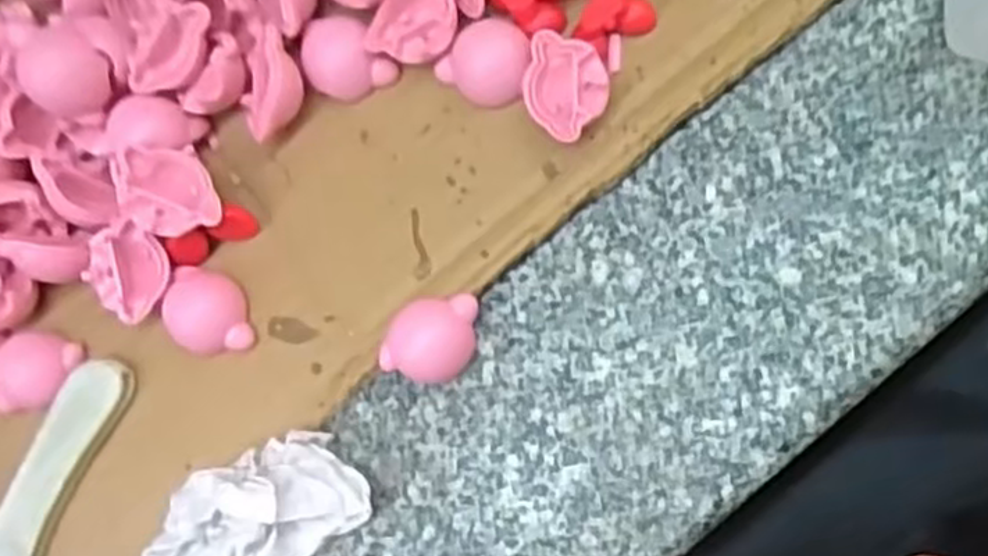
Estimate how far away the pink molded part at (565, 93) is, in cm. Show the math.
Opposite edges: (558, 33), (558, 142)
Real span ≈ 3.7 cm
Apparent span = 142 - 33 = 109 px
Focal length ≈ 940 px
Distance = focal length · real span / apparent span = 940 · 3.7 / 109 = 31.9 cm
